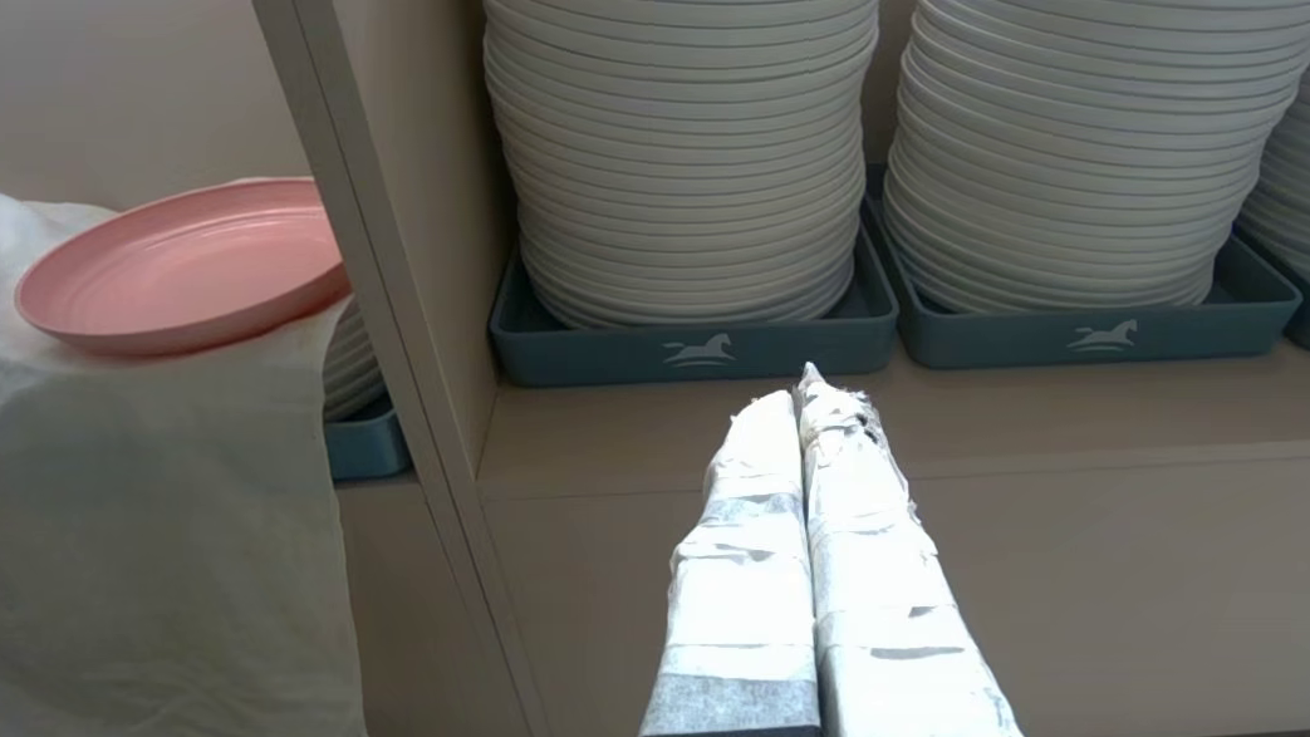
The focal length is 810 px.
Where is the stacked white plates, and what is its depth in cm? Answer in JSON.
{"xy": [678, 152], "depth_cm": 43.8}
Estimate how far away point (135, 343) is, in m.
0.41
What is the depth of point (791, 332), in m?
0.50
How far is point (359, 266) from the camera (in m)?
0.37
